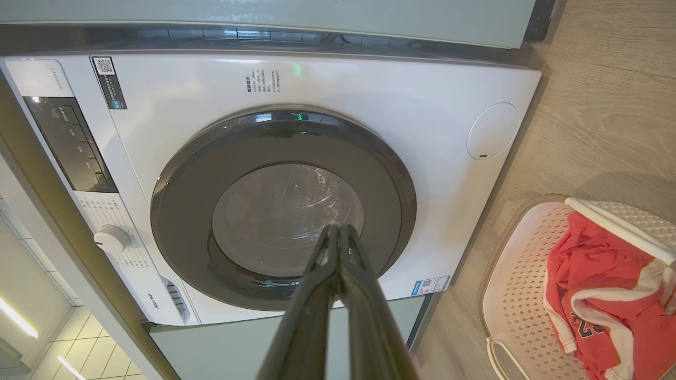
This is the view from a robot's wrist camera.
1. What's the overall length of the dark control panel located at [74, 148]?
15.9 cm
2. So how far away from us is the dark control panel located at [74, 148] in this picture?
39.6 cm
